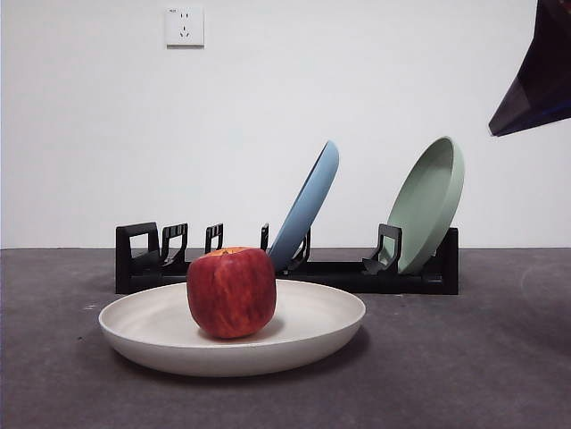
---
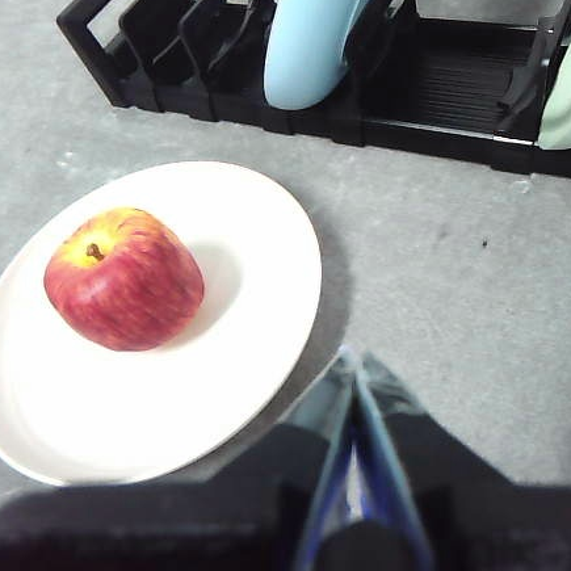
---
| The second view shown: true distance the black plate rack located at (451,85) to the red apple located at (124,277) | 24.6 centimeters |
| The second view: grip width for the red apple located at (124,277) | 7.4 centimeters |
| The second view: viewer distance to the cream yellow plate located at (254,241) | 35.2 centimeters |
